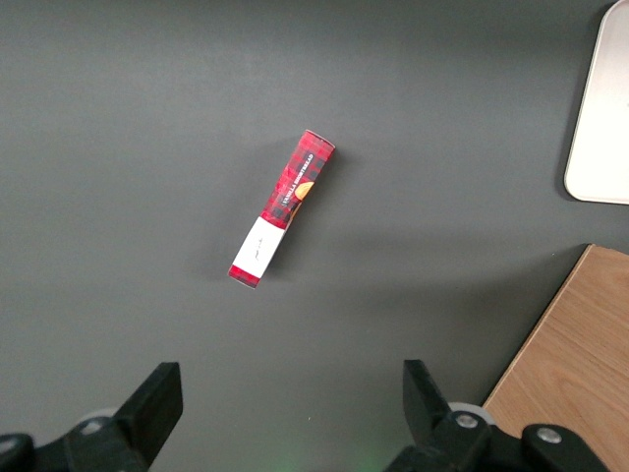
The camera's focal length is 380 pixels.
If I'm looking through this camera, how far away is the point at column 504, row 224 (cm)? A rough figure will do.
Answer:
56
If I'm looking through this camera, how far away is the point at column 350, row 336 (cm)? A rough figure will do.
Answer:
60
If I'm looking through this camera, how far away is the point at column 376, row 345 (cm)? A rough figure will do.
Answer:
61
